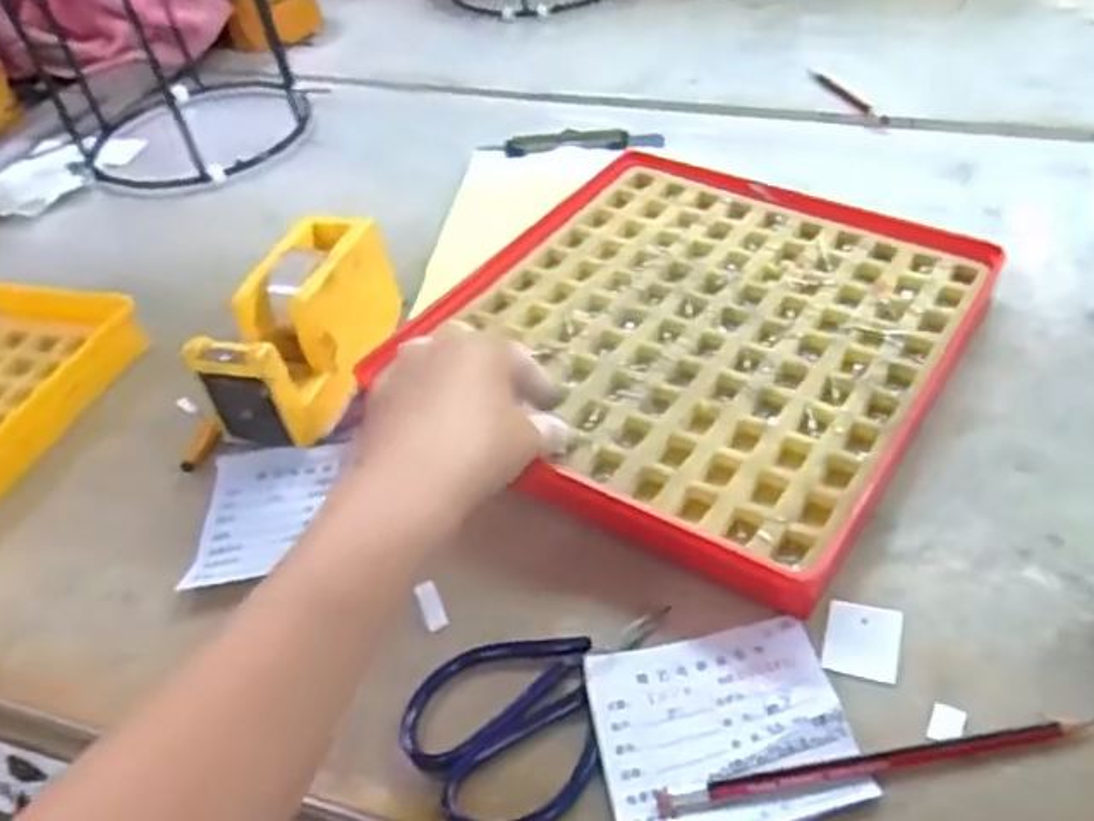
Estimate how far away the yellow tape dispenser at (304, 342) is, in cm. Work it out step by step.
Opposite edges: (384, 243), (182, 469)
Actual span ≈ 17.1 cm
Apparent span = √((384 − 182)² + (469 − 243)²) = 303 px
Focal length ≈ 960 px
Depth = focal length × actual span / apparent span = 960 × 17.1 / 303 = 54.2 cm
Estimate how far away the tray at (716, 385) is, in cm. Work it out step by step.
Opposite edges: (374, 348), (836, 573)
Actual span ≈ 29.3 cm
Apparent span = √((836 − 374)² + (573 − 348)²) = 514 px
Depth = focal length × actual span / apparent span = 960 × 29.3 / 514 = 54.7 cm
